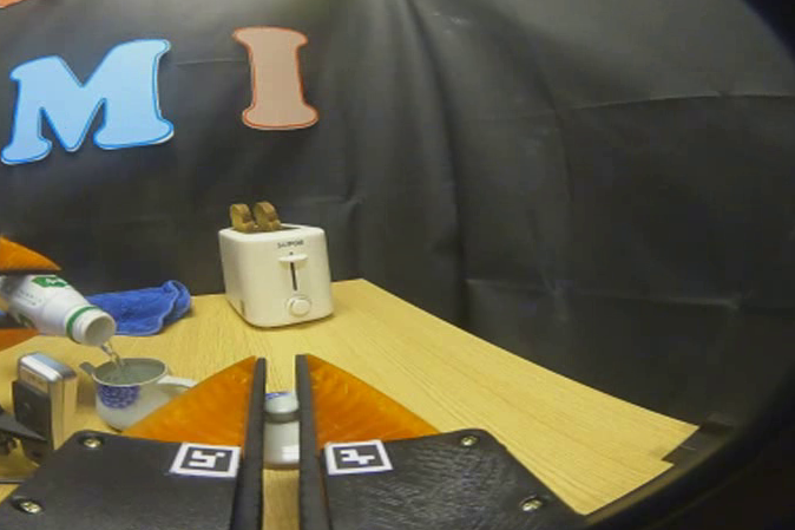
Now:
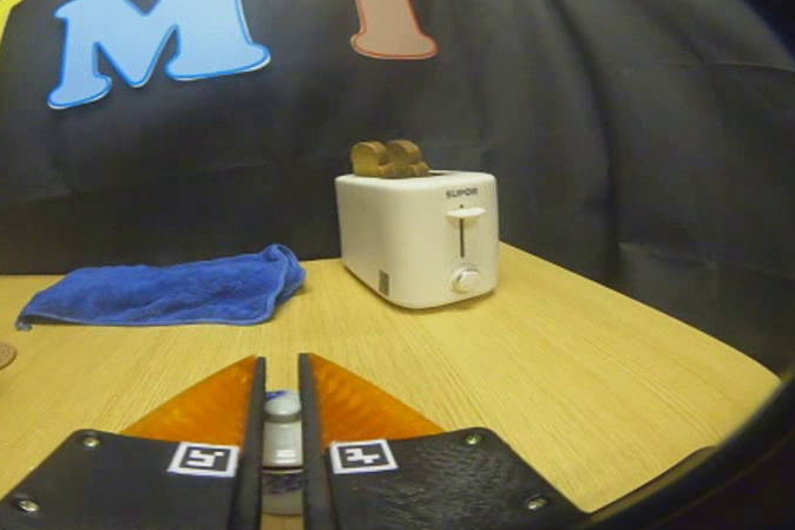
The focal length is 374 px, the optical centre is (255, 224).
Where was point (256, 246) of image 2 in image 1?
[157, 281]
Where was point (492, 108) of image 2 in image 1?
[362, 167]
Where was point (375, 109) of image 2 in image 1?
[260, 170]
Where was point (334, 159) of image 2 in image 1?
[220, 215]
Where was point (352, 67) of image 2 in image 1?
[243, 136]
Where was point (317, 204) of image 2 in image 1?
[205, 250]
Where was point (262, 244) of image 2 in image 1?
[162, 280]
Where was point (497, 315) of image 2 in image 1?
[327, 333]
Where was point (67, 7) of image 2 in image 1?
[21, 69]
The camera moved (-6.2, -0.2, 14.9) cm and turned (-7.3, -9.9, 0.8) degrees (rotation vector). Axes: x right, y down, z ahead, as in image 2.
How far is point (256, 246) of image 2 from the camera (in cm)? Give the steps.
Same point in image 1: (157, 281)
Lens distortion: too large to triangulate
Estimated depth ≈ 58.3 cm
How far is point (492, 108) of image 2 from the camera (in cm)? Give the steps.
Same point in image 1: (362, 167)
Lens distortion: too large to triangulate
Estimated depth ≈ 50.8 cm
